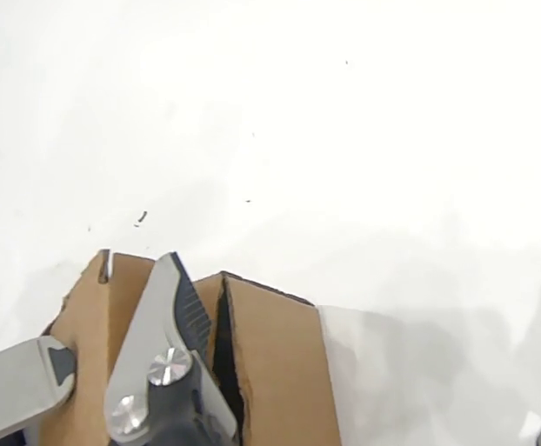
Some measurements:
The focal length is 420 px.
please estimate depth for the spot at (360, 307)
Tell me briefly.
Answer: Seen from the camera, the spot at (360, 307) lies at a depth of 20.8 cm.
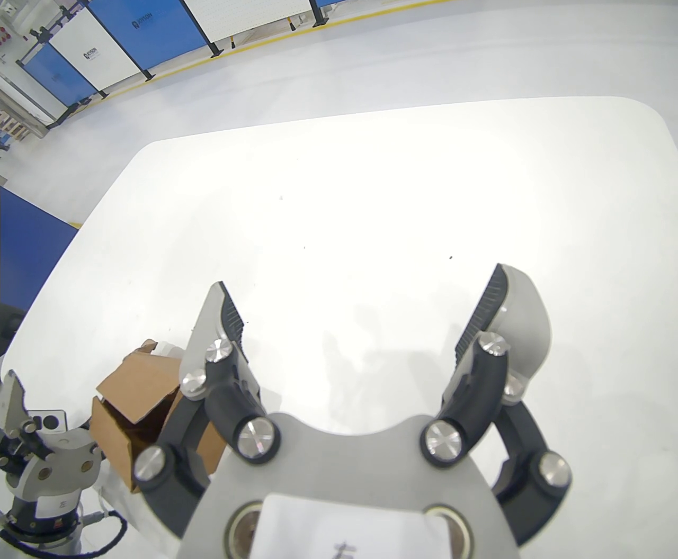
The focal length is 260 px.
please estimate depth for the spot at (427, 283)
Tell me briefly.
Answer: Seen from the camera, the spot at (427, 283) lies at a depth of 25.8 cm.
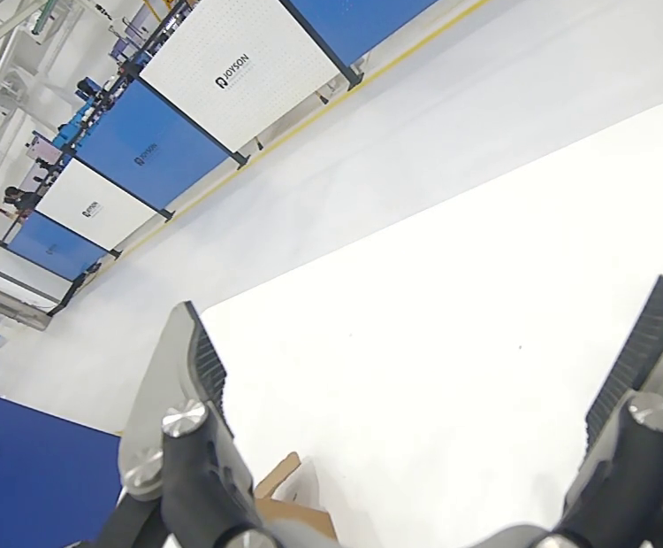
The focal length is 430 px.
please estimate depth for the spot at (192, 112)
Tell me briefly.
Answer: Seen from the camera, the spot at (192, 112) lies at a depth of 413.7 cm.
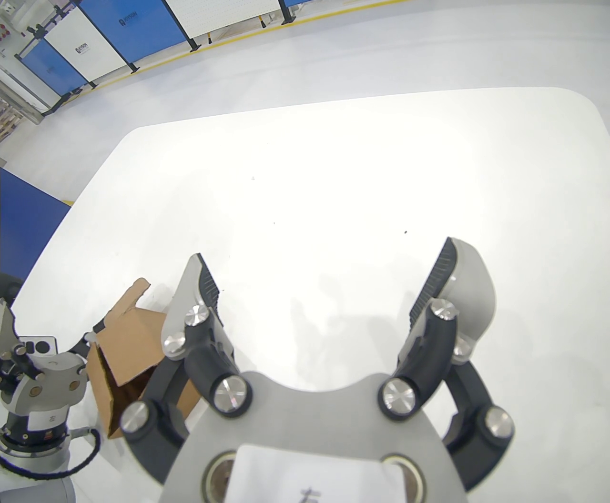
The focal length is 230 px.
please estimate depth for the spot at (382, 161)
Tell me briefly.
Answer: Seen from the camera, the spot at (382, 161) lies at a depth of 32.0 cm.
